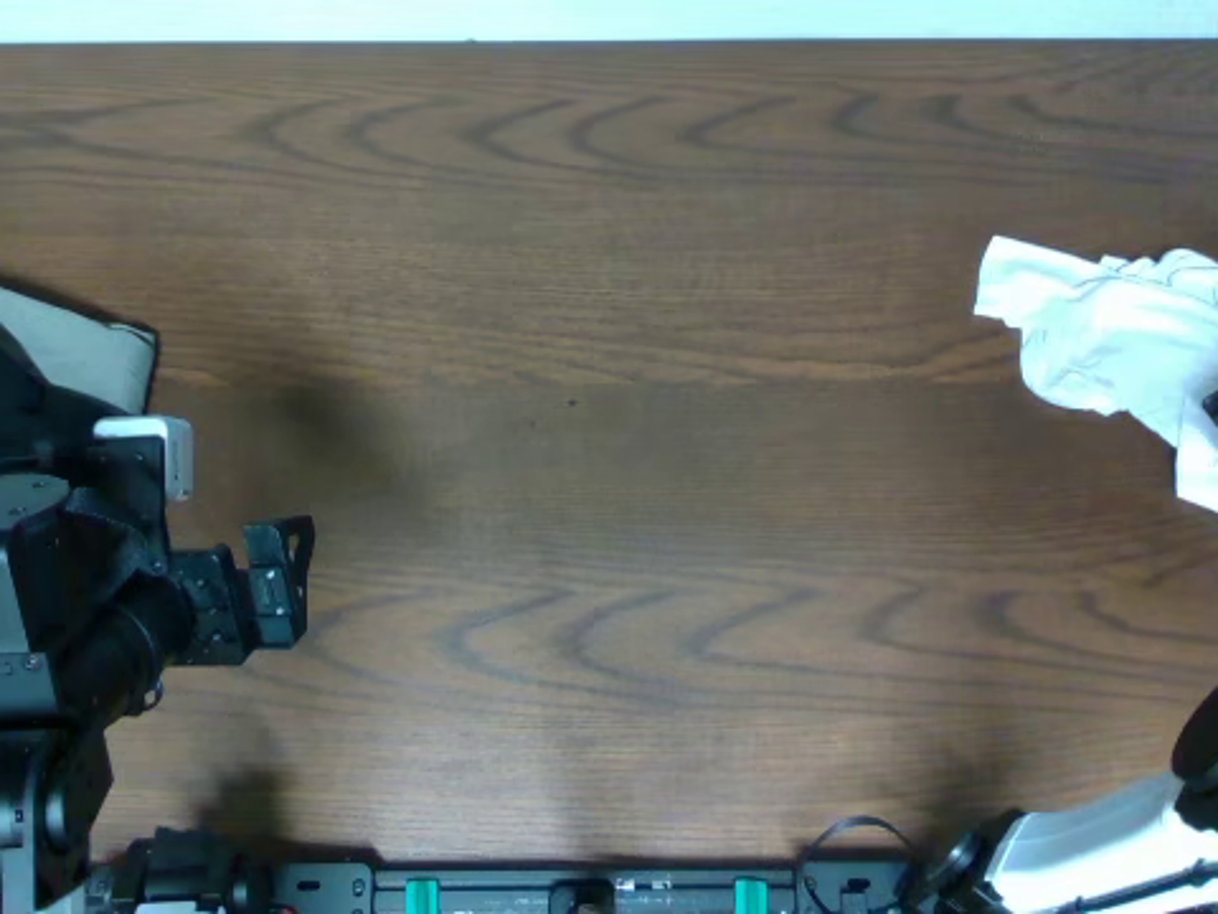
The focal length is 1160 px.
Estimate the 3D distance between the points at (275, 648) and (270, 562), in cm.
4.8
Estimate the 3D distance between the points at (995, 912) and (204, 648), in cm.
47.8
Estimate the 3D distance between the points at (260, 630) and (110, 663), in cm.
9.5
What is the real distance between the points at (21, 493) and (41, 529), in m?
0.03
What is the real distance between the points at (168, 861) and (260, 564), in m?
0.23
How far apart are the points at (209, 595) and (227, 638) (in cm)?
2.5
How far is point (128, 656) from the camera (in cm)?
53.3
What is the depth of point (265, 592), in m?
0.59
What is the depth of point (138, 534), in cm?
59.9
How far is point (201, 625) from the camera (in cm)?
58.5
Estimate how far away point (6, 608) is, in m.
0.45
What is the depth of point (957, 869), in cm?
70.8
